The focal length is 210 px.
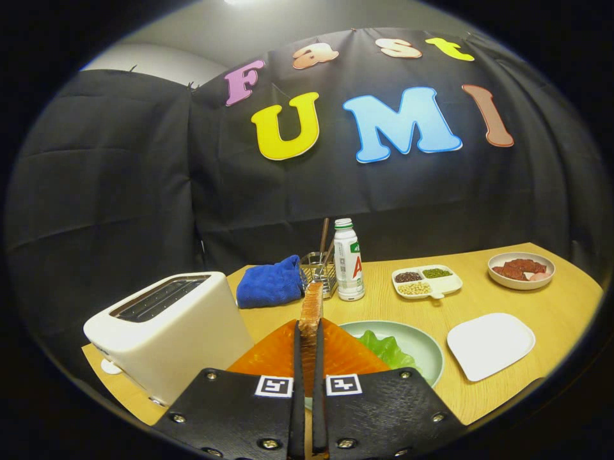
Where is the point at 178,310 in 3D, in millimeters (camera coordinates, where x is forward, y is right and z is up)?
(161, -125, -88)

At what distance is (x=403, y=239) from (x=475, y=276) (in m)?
0.274

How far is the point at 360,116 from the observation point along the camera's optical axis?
1.942 ft

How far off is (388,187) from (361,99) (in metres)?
0.375

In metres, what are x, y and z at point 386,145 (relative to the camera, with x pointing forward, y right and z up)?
(0.577, 0.248, 0.306)

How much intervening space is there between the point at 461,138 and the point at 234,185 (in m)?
0.899

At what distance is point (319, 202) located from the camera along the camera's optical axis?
71.6cm

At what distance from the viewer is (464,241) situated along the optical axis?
1.742 feet

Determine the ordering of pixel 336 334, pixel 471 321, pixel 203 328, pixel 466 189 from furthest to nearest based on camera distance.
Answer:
pixel 466 189 → pixel 471 321 → pixel 203 328 → pixel 336 334

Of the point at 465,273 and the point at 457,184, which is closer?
the point at 465,273

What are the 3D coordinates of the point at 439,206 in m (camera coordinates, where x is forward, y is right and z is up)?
(0.544, 0.403, 0.088)

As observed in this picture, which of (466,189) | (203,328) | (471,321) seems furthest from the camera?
(466,189)

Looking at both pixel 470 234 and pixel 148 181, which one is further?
pixel 148 181

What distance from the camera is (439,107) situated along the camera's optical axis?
1.521ft

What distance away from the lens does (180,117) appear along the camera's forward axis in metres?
0.851

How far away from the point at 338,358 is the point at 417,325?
11.39 inches

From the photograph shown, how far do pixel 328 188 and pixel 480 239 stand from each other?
1.824 ft

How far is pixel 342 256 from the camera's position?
1.431 feet

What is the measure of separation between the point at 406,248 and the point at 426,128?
0.454 metres

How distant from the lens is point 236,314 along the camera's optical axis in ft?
0.875

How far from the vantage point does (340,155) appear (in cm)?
65.5

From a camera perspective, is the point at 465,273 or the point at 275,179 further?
the point at 275,179

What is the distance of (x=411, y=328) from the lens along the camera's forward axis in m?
0.242
